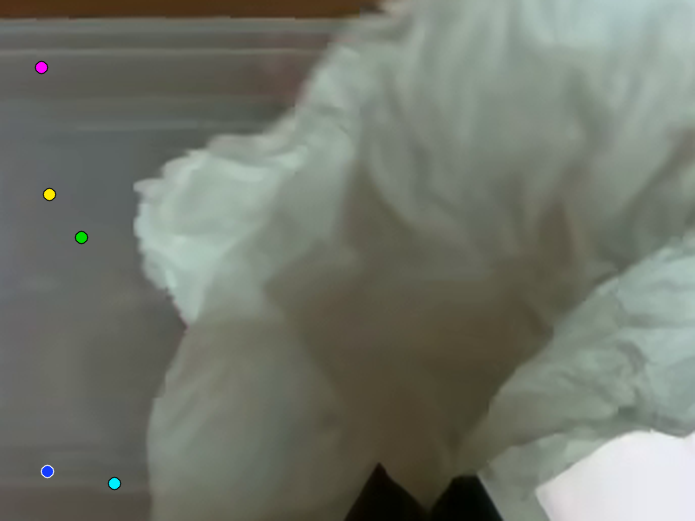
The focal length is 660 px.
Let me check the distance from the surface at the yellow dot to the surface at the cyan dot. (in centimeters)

14.9 centimetres

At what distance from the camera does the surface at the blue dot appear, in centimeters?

34.3 centimetres

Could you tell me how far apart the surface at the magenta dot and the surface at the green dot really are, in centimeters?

9.7 centimetres

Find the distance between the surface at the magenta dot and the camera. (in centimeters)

27.9 centimetres

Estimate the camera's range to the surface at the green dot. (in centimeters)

35.0 centimetres

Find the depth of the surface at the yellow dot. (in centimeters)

35.5 centimetres

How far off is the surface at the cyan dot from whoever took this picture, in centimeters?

33.6 centimetres

